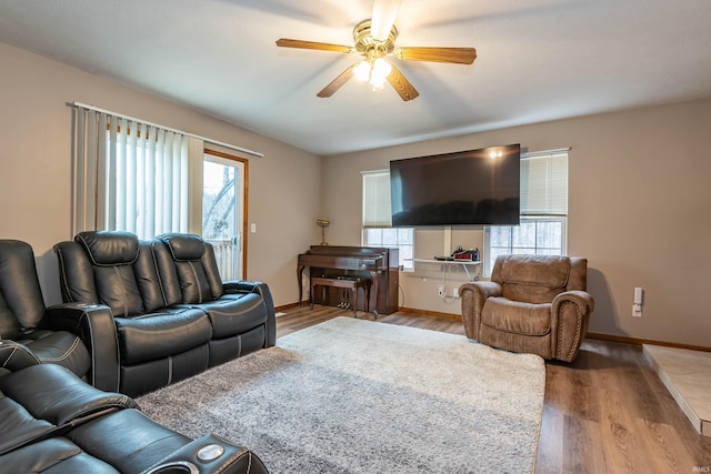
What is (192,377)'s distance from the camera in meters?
2.39

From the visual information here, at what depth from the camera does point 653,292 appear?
11.0 feet

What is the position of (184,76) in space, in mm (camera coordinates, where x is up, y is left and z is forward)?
(1405, 1487, 2863)

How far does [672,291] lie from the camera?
329 cm

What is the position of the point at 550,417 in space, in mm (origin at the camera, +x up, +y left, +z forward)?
(-1094, -1178, 1984)

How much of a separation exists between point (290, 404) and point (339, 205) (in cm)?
383

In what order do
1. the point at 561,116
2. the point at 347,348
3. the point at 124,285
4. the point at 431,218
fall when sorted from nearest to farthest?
the point at 124,285
the point at 347,348
the point at 561,116
the point at 431,218

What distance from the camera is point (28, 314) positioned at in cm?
205

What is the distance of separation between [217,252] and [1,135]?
2048 millimetres

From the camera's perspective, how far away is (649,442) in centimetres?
175

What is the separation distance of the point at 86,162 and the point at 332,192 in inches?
134

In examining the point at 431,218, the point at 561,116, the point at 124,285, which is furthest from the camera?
the point at 431,218

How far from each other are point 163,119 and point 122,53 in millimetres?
893

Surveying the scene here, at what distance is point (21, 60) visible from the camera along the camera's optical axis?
2498mm

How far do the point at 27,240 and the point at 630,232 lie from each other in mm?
5523

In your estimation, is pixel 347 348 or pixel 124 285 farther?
pixel 347 348

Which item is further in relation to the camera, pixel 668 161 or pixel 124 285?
pixel 668 161

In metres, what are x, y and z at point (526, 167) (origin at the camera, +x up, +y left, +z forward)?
(0.86, -2.09, 4.02)

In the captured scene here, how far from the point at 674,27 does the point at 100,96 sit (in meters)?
4.40

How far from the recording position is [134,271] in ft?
9.01

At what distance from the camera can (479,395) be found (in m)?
2.21

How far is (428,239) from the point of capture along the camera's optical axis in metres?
4.67

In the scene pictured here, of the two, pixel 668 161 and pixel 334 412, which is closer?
pixel 334 412
